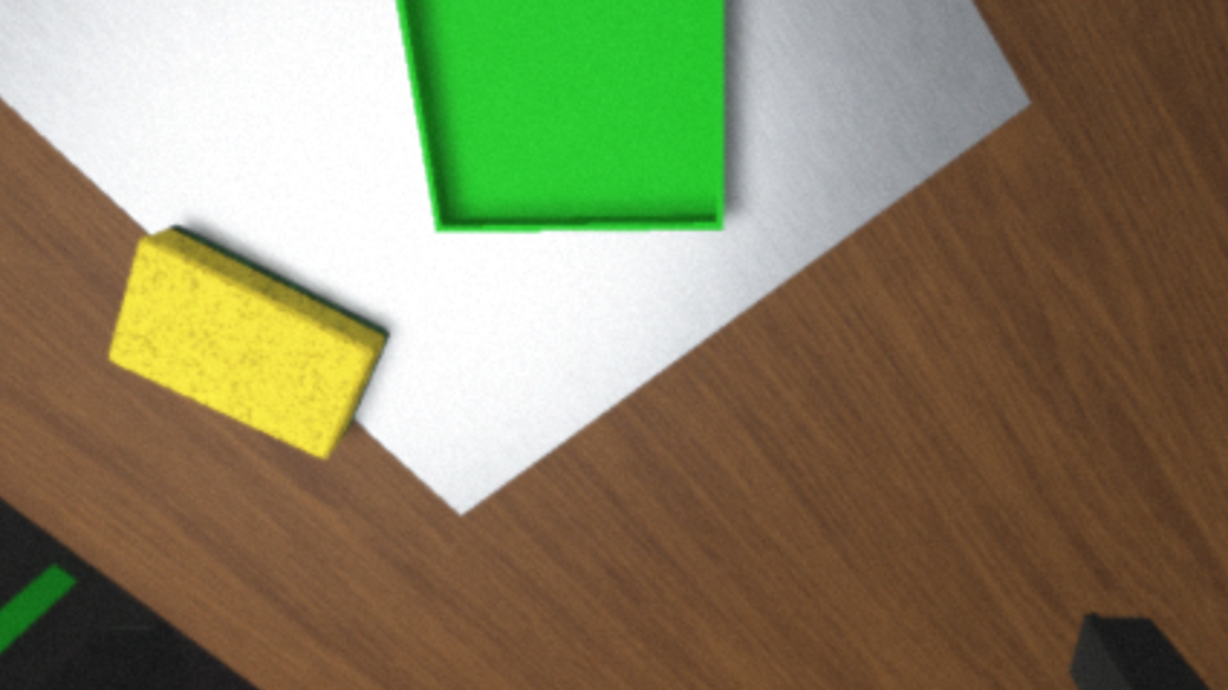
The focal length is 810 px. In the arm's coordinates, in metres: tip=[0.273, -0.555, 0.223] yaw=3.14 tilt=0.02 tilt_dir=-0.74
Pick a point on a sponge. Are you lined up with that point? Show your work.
Sponge: pixel (244, 339)
Spot straight below the gripper: (691, 172)
Gap right in the image ≈ -0.201 m
Gap up in the image ≈ -0.065 m
Image right, in the arm's axes = (cos(yaw), sin(yaw)) = (cos(3.14), sin(3.14)) = (-1.000, 0.002)
Image up, in the arm's axes = (-sin(yaw), cos(yaw)) = (-0.002, -1.000)
Move = gap right × image right + gap up × image up = -0.201 × (-1.000, 0.002) + (-0.065) × (-0.002, -1.000) = (0.201, 0.065) m
Target = tip + move = (0.273, -0.555) + (0.201, 0.065) = (0.474, -0.490) m
Length of the move = √(0.201² + 0.065²) = 0.211 m
Lined up (within 0.02 m)? 0.211 ≥ 0.02, so no
